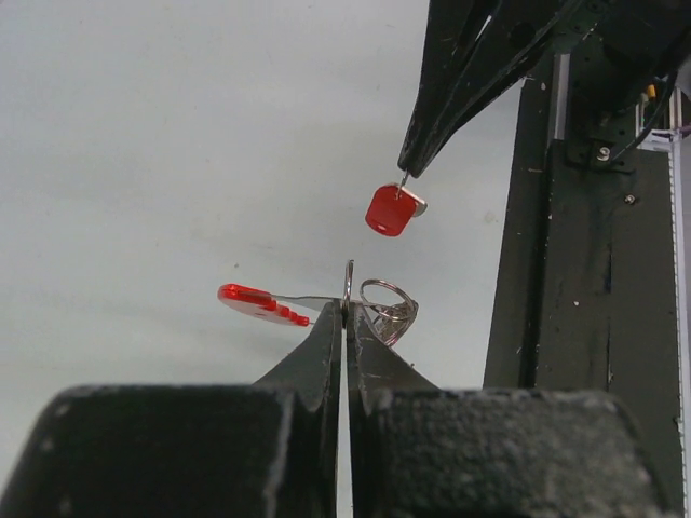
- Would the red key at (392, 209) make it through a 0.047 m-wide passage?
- Yes.
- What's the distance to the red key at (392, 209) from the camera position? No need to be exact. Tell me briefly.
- About 0.21 m.
